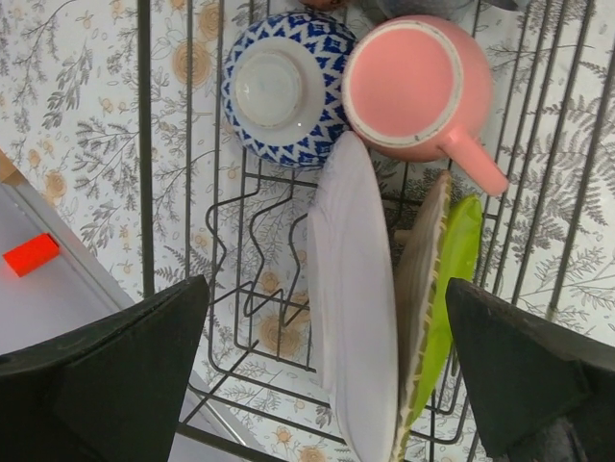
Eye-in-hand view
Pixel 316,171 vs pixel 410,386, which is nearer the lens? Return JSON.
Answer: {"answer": "pixel 410,386"}
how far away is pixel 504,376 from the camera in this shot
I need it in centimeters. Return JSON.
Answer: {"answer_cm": 9.7}
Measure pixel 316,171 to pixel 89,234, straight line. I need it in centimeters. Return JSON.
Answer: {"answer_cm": 28.0}
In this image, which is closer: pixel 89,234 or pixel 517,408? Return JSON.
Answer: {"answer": "pixel 517,408"}
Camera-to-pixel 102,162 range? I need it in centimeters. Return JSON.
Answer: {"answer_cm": 43.8}
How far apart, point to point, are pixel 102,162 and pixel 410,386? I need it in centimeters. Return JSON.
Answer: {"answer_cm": 39.6}
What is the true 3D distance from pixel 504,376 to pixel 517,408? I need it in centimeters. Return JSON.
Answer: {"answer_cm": 0.9}
